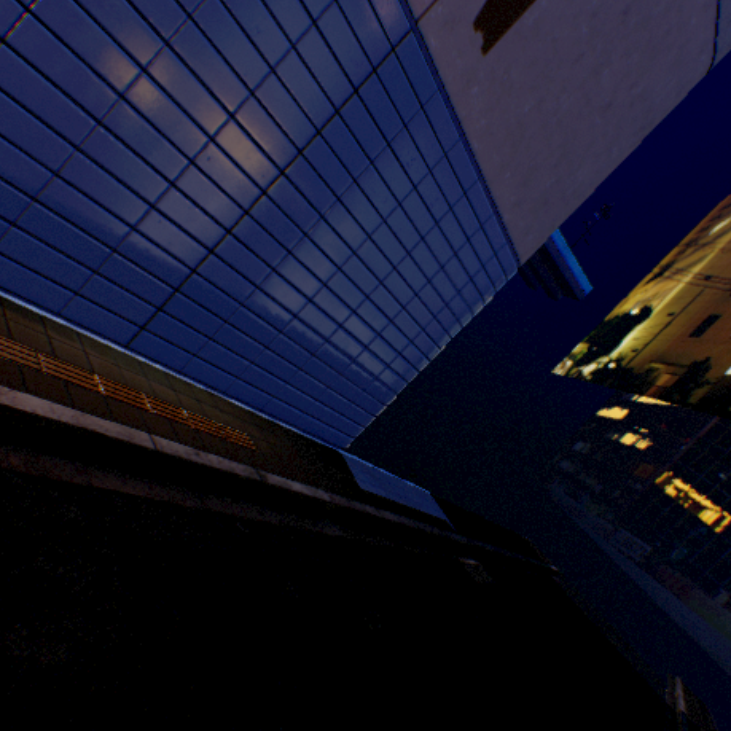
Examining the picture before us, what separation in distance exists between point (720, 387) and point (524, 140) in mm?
25198

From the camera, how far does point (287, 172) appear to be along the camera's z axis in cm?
559

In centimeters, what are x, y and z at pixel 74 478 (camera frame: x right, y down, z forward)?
(-207, 83, 378)

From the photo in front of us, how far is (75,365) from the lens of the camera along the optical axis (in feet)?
15.4

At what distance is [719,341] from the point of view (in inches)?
1149

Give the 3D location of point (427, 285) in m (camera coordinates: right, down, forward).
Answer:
(0.96, -1.18, 7.79)

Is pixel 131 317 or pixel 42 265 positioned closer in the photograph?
pixel 42 265

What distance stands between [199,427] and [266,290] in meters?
1.83

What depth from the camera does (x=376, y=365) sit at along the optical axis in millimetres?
8246

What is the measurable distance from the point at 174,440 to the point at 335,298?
2.95 m

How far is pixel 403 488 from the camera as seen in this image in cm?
1046

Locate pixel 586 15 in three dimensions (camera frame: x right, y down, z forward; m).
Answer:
(2.77, -4.33, 6.49)

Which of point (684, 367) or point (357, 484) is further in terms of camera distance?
point (684, 367)

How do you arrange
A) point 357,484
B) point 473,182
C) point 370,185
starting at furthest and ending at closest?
point 357,484, point 473,182, point 370,185

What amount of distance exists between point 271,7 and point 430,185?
2713 millimetres

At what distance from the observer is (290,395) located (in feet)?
24.9

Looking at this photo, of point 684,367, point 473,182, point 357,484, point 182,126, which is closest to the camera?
point 182,126

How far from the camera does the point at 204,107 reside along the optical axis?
483cm

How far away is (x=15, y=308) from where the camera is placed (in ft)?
15.6

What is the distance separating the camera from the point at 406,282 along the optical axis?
7509 millimetres

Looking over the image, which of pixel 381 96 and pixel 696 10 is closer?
pixel 381 96

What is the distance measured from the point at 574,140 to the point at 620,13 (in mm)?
1543

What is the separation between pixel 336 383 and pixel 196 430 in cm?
291
